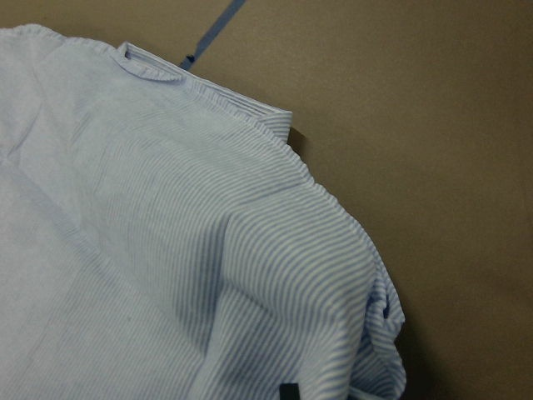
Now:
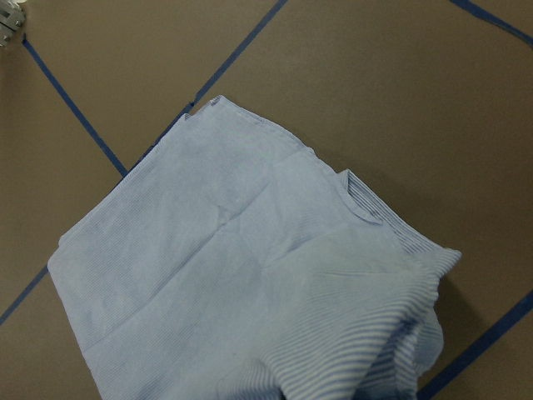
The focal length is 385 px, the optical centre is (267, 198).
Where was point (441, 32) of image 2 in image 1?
out of view
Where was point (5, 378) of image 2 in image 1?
out of view
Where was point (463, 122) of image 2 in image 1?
out of view
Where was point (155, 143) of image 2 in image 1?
hidden
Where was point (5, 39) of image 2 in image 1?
out of view
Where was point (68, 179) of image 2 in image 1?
out of view
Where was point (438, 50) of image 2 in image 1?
out of view
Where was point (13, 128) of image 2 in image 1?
out of view
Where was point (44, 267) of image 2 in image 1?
out of view
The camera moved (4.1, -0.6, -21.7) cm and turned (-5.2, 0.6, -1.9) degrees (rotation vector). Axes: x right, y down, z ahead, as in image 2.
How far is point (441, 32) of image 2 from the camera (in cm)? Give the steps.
Same point in image 1: out of view, so can't triangulate
Estimated depth ~ 38.4 cm
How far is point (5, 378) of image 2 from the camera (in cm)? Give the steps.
Same point in image 1: out of view, so can't triangulate
Estimated depth ~ 50.8 cm
